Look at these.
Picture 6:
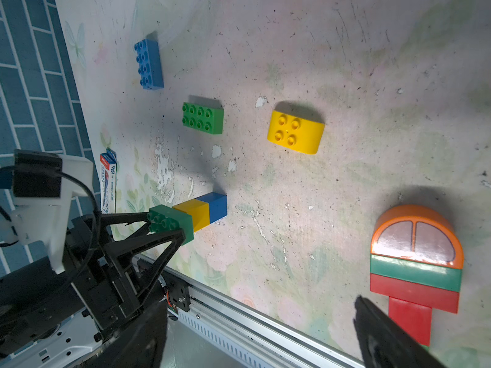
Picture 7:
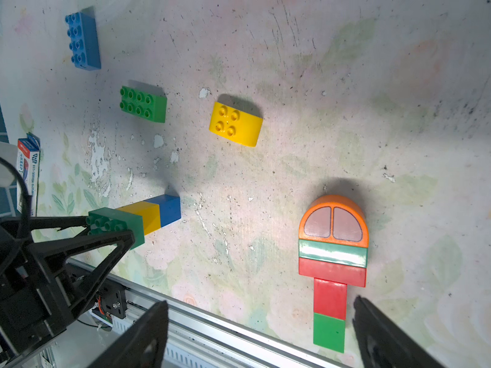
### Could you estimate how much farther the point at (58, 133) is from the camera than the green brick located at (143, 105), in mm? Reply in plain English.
Relative to the camera, the point at (58, 133) is deeper than the green brick located at (143, 105) by 142 mm.

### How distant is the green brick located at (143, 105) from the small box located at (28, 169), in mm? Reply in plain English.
distance from the small box located at (28, 169) to the green brick located at (143, 105) is roughly 398 mm

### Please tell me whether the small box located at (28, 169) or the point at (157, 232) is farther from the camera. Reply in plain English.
Measured from the camera, the farther of the small box located at (28, 169) and the point at (157, 232) is the small box located at (28, 169).

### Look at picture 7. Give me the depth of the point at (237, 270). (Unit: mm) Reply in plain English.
In camera coordinates, the point at (237, 270) has a depth of 286 mm.

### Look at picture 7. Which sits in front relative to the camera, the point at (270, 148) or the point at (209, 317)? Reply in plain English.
In the comparison between the point at (270, 148) and the point at (209, 317), the closer to the camera is the point at (270, 148).

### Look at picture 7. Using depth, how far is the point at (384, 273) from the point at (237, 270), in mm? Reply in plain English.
The vector from the point at (384, 273) to the point at (237, 270) has a length of 175 mm.

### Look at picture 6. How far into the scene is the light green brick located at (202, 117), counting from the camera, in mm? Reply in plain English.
The light green brick located at (202, 117) is at a depth of 298 mm.

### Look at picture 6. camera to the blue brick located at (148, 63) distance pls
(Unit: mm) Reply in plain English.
The distance between the lens and the blue brick located at (148, 63) is 353 mm.

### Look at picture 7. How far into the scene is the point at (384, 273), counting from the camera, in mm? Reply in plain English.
The z-distance from the camera to the point at (384, 273) is 202 mm.

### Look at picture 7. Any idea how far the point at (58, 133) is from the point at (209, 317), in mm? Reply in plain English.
The point at (58, 133) and the point at (209, 317) sit about 437 mm from each other.

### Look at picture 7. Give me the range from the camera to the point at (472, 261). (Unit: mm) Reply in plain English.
The distance between the lens and the point at (472, 261) is 169 mm.

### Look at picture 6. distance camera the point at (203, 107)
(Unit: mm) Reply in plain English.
The picture puts the point at (203, 107) at a depth of 292 mm.

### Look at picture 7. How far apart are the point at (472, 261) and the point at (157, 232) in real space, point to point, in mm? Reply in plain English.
Measured in 3D, the distance from the point at (472, 261) to the point at (157, 232) is 385 mm.

